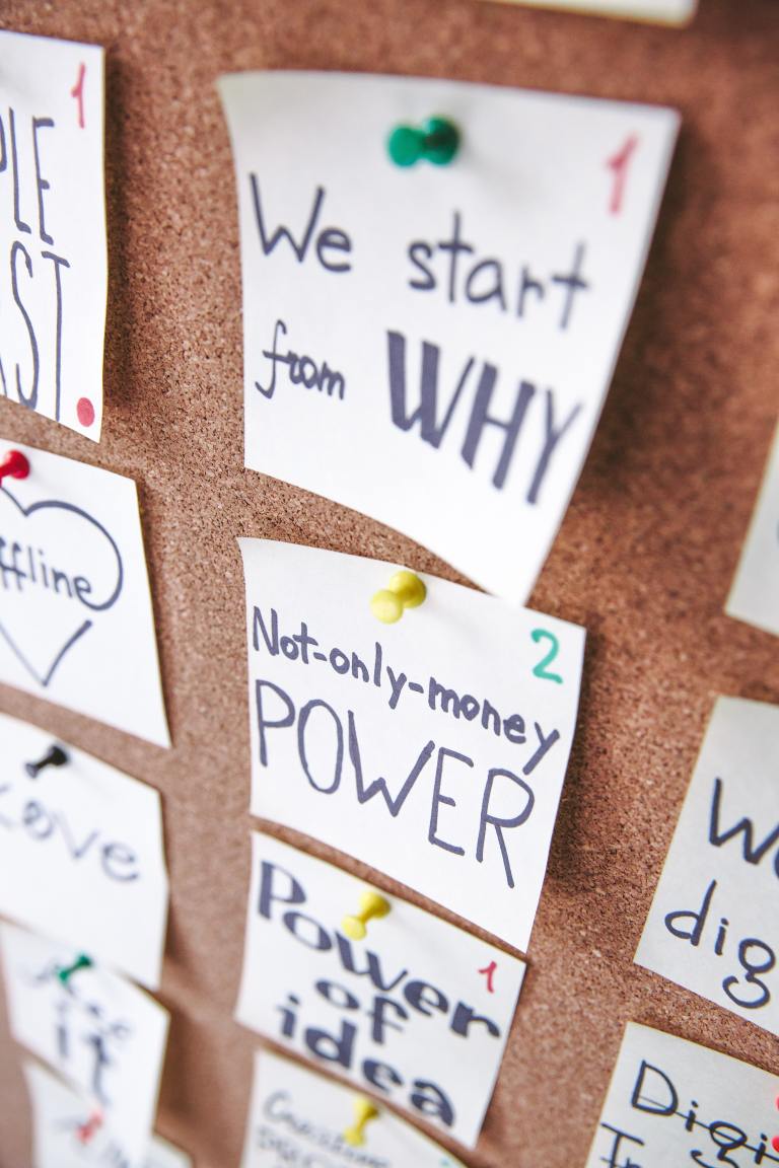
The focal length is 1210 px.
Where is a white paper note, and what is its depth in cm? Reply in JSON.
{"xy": [436, 300], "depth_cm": 22.2}
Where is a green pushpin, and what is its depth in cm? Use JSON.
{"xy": [424, 143], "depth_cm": 20.7}
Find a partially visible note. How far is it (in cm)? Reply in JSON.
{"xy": [413, 729], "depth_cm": 27.3}
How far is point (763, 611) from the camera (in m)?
0.219
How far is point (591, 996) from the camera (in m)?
0.289
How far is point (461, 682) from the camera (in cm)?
26.1
